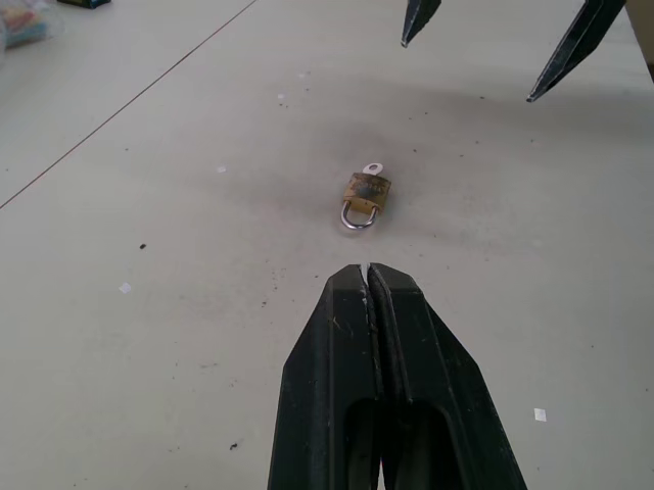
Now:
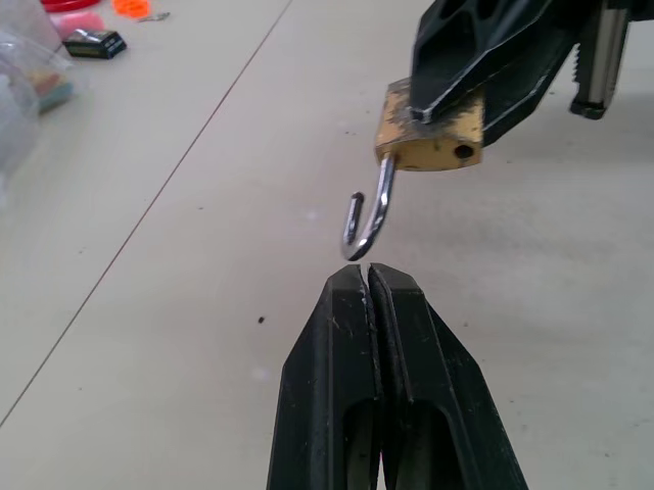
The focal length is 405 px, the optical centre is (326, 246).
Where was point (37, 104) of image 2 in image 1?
[5, 38]
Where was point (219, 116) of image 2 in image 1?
[174, 74]
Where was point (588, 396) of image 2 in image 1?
hidden
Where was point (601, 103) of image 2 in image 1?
moved
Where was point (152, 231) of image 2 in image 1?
[80, 162]
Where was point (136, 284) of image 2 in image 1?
[51, 203]
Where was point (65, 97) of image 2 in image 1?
[39, 36]
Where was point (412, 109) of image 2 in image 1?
moved
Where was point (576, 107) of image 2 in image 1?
moved
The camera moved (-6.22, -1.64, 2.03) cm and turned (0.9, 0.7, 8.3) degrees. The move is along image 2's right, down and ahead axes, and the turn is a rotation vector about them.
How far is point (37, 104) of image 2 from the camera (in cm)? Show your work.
Match in image 1: (5, 38)
Lens distortion: small
With the camera's turn undone = (5, 38) rotated by (-0.9, -0.7, -8.3) degrees = (-27, 93)
Shift in x = -27 - 37 = -64 px
Pixels from centre = -27 - 326 = -353 px
Depth = (focal length * move right - pixels from centre * move ahead) / shift = (405 * (-6.22) - (-353) * 2.03) / (-64) = (-2519.1 - (-716.59)) / (-64) = -1802.51 / (-64) = 28.2 cm
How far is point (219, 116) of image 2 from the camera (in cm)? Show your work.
Match in image 1: (174, 74)
Lens distortion: small
With the camera's turn undone = (174, 74) rotated by (-0.9, -0.7, -8.3) degrees = (146, 105)
Shift in x = 146 - 219 = -73 px
Pixels from centre = 146 - 326 = -180 px
Depth = (focal length * move right - pixels from centre * move ahead) / shift = (405 * (-6.22) - (-180) * 2.03) / (-73) = (-2519.1 - (-365.4)) / (-73) = -2153.7 / (-73) = 29.5 cm
